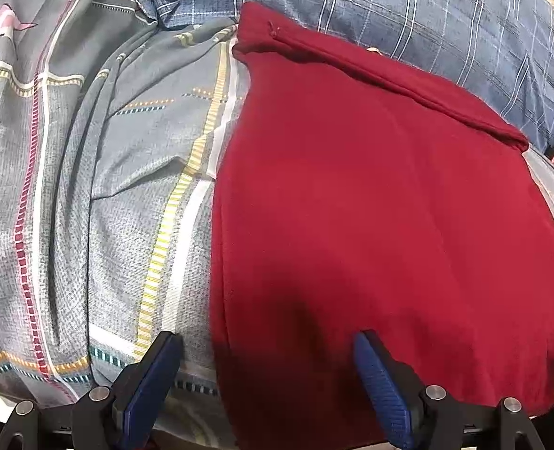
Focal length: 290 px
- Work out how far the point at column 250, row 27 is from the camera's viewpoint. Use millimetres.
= 276
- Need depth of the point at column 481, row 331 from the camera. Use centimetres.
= 13.4
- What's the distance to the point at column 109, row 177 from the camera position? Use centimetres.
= 14.2
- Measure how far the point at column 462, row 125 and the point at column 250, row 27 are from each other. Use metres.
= 0.259
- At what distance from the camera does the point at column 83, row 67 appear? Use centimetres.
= 19.4
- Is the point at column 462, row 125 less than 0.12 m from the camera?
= No
